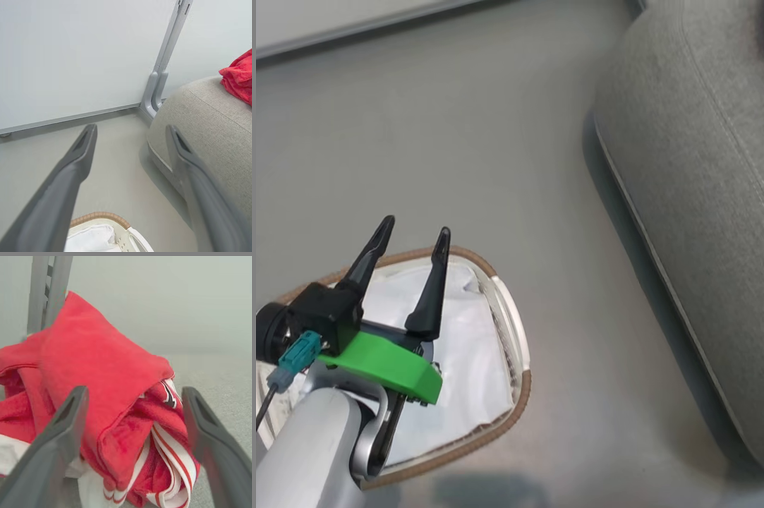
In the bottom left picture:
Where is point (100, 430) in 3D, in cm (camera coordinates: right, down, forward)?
(-1.3, 2.6, 12.6)

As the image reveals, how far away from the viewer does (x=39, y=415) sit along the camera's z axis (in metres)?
0.177

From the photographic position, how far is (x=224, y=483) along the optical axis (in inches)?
2.62

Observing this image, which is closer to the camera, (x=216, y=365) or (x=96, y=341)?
(x=96, y=341)

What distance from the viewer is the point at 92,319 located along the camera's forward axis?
0.197 meters

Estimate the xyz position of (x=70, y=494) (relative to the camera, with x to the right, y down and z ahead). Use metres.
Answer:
(-0.048, 0.097, 0.205)

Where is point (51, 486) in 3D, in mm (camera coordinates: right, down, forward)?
(-22, 31, 71)

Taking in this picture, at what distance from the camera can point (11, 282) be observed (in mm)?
494

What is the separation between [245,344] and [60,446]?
43.56 inches

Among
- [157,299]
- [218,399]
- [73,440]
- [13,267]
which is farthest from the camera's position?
[157,299]

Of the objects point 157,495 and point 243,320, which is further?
point 243,320

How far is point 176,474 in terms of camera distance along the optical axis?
0.186 meters

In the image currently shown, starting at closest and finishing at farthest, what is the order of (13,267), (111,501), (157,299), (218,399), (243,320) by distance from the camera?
1. (111,501)
2. (218,399)
3. (13,267)
4. (157,299)
5. (243,320)

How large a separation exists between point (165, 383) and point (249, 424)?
0.275 m

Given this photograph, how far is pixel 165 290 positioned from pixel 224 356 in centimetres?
25.5

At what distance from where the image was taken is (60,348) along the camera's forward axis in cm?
17.2

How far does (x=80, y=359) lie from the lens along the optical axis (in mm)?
163

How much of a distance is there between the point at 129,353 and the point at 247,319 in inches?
35.67

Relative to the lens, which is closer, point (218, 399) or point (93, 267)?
point (218, 399)

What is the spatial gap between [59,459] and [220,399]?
14.32 inches

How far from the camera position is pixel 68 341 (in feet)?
0.573

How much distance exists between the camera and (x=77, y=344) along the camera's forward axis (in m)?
0.173
